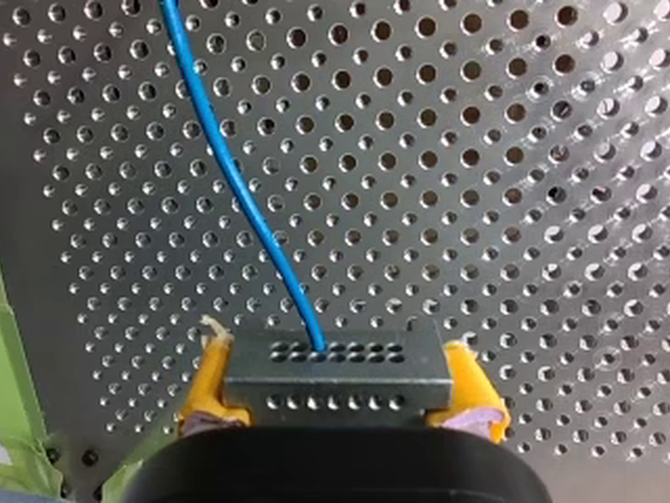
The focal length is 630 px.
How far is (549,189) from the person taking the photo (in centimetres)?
30.8

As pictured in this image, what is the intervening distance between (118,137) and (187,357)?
0.441 feet

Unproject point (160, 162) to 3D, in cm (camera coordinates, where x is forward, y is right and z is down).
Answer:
(33.5, -9.3, -4.7)

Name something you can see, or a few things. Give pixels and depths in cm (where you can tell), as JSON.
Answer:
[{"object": "blue cable", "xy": [239, 179]}, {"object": "dark grey connector", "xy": [344, 363], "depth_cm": 11.3}]

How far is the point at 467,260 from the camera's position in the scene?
32.6cm

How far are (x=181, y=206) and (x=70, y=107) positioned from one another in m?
0.07

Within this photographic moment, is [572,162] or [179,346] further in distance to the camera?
[179,346]

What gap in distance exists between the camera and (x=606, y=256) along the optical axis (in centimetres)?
31.3

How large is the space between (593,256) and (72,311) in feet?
0.97

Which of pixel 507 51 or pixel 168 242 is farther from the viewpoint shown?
pixel 168 242

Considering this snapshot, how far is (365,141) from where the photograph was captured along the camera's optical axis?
316 millimetres

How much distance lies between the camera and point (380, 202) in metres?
0.32

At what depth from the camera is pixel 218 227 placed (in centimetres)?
34.3

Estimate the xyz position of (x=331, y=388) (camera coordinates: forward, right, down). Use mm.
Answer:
(110, -1, 24)

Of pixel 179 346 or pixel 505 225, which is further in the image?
pixel 179 346

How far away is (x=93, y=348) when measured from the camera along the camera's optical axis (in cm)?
39.2

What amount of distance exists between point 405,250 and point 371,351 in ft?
0.70

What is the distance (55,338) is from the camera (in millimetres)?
392
